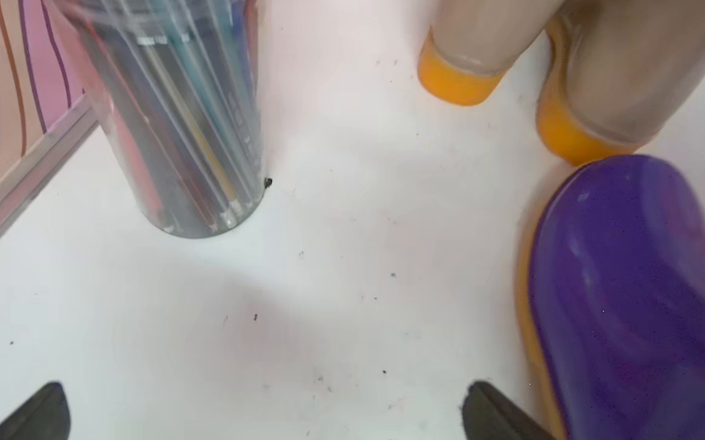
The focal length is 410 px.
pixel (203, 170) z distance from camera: 17.7 centimetres
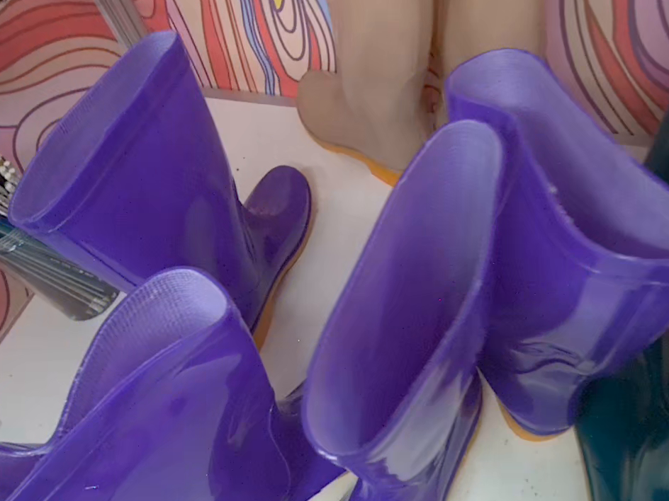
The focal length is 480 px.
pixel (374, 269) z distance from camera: 21.1 centimetres
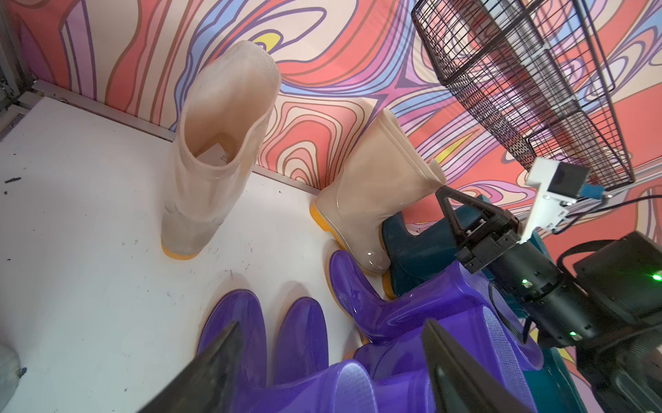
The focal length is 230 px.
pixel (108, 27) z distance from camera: 31.4 centimetres
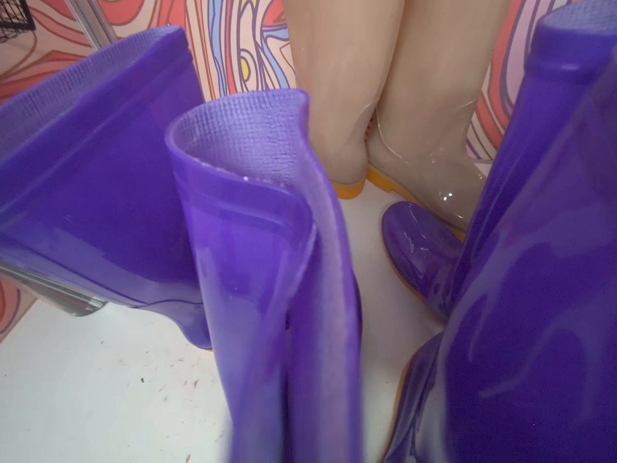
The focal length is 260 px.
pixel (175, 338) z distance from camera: 32.1 centimetres
